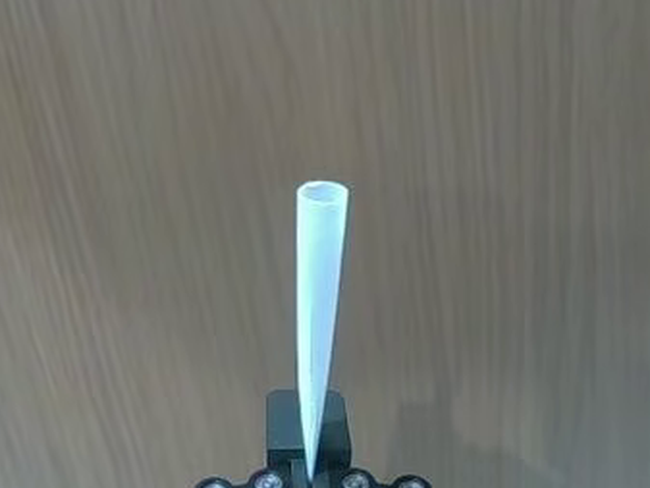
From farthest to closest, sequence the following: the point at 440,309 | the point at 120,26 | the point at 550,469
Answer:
the point at 550,469
the point at 440,309
the point at 120,26

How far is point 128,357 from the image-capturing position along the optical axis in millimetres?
253

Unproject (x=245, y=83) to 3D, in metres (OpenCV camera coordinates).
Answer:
(-0.025, -0.050, 0.234)

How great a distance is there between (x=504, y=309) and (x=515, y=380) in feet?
0.109

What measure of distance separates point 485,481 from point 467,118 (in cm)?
15.3

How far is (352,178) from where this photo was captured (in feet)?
0.837

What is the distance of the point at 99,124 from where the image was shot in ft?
0.740

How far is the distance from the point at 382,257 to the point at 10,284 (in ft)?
0.408

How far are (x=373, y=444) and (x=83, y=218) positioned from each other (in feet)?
0.462

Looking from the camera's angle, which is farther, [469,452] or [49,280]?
[469,452]

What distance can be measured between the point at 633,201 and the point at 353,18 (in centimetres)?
13.0

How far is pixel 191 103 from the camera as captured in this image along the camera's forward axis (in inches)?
9.12

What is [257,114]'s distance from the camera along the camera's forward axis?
0.783 feet

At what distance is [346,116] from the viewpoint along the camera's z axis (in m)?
0.247

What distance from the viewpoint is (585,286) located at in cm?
29.8

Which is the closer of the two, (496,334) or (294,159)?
(294,159)

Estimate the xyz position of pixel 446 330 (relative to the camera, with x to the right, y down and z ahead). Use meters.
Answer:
(0.045, 0.032, 0.286)

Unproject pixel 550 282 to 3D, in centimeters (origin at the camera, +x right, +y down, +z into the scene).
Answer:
(8.5, 1.5, 29.2)

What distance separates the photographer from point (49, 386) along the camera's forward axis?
0.816 feet

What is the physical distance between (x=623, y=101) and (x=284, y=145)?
124mm

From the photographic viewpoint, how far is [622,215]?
0.954ft

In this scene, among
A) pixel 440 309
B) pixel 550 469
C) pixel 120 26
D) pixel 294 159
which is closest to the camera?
pixel 120 26

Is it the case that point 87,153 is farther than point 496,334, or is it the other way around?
point 496,334
